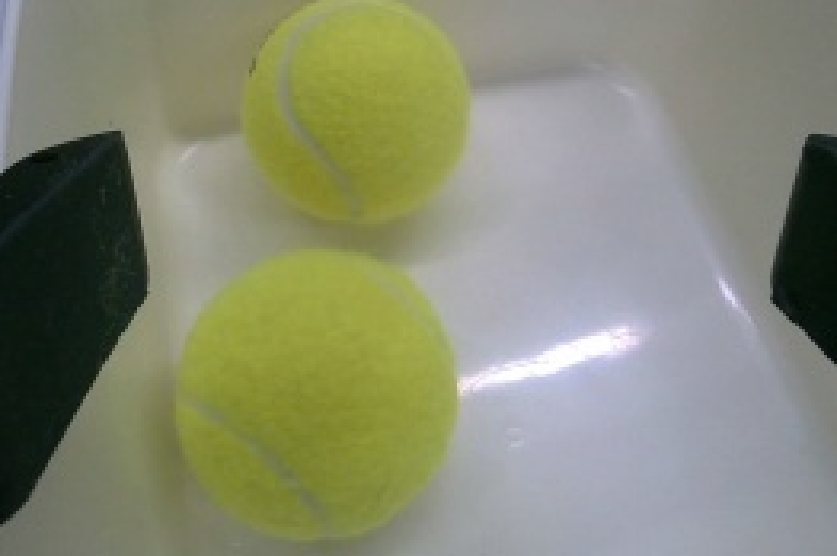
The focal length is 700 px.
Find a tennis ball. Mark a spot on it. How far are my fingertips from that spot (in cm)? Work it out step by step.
Where the fingertips would meet: pixel (445, 193), depth ≈ 10.8 cm
Tennis ball: pixel (314, 375), depth ≈ 14.8 cm
Forward = object depth - fingertip depth = 14.8 - 10.8 = 4.0 cm
Right of the fingertips ≈ -2.6 cm
Down from the fingertips ≈ 3.7 cm
Total distance = √(forward² + right² + down²) = √(4.0² + (-2.6)² + 3.7²) = 6.0 cm
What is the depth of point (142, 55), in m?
0.201
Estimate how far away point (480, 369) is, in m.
0.207
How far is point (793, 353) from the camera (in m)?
0.210
